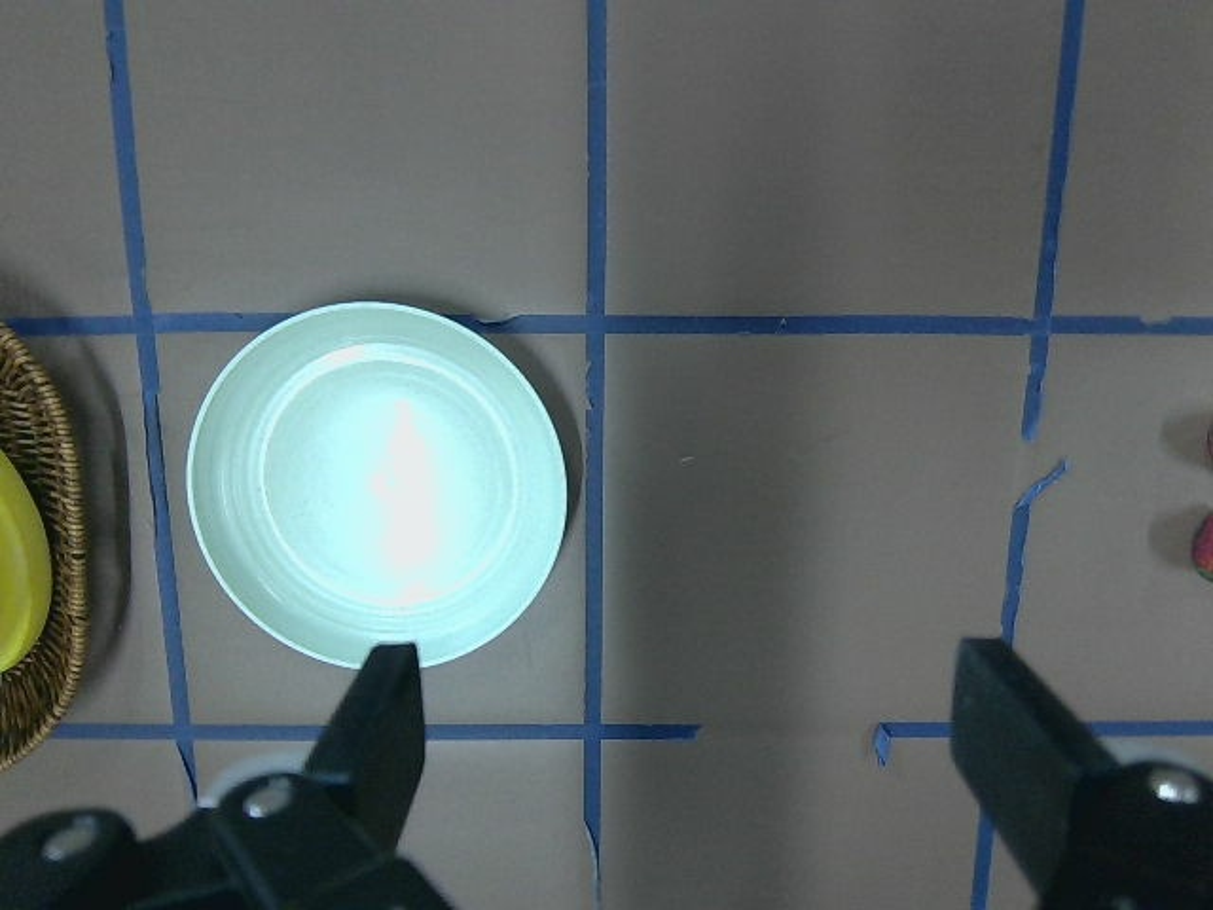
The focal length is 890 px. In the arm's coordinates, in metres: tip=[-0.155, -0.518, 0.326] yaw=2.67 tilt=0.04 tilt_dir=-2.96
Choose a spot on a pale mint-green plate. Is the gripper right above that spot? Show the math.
Pale mint-green plate: at (376, 465)
Where the gripper would land: (635, 416)
Gap right in the picture ≈ -0.138 m
Gap up in the picture ≈ -0.023 m
Picture right, in the arm's axes = (cos(yaw), sin(yaw)) = (cos(2.67), sin(2.67)) = (-0.891, 0.454)
Picture up, in the arm's axes = (-sin(yaw), cos(yaw)) = (-0.454, -0.891)
Move = gap right * picture right + gap up * picture up = -0.138 * (-0.891, 0.454) + (-0.023) * (-0.454, -0.891) = (0.133, -0.042) m
New position = tip + move = (-0.155, -0.518) + (0.133, -0.042) = (-0.022, -0.560) m
Length of the move = sqrt(0.133^2 + (-0.042)^2) = 0.139 m
Lined up (within 0.02 m)? 0.139 >= 0.02, so no
